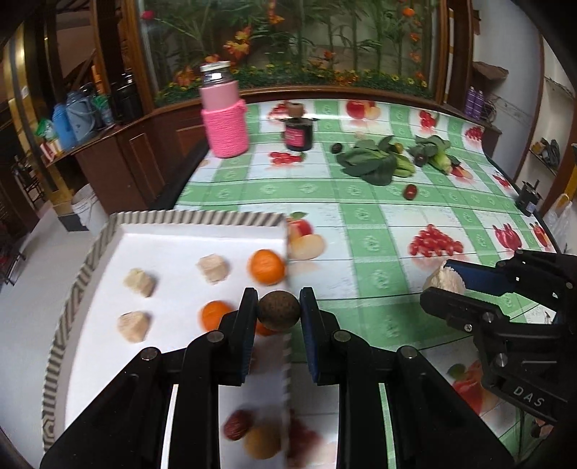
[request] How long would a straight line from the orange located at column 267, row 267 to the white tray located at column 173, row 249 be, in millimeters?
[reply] 120 millimeters
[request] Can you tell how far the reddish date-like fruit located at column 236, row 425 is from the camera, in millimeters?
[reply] Approximately 112 millimeters.
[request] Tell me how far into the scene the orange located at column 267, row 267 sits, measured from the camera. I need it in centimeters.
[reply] It's 19.3 centimeters away.
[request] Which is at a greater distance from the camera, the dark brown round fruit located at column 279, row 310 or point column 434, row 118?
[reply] Point column 434, row 118.
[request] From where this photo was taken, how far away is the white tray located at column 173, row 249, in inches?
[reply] The white tray located at column 173, row 249 sits about 9.3 inches away.
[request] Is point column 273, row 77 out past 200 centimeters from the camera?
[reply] no
